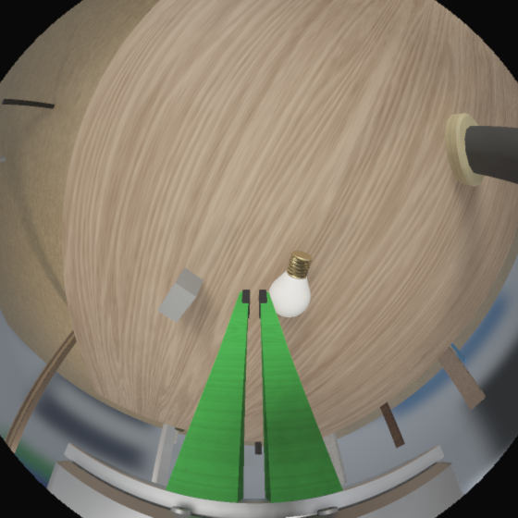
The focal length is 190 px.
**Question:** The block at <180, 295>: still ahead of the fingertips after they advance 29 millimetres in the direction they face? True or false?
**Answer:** false

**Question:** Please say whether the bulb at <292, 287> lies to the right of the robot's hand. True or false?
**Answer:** true

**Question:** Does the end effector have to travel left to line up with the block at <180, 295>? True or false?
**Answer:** true

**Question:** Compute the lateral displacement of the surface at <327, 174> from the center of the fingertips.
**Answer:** right: 5.8 centimetres

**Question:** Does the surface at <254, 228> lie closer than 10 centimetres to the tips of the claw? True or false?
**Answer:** true

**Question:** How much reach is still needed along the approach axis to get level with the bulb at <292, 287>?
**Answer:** 1.1 centimetres

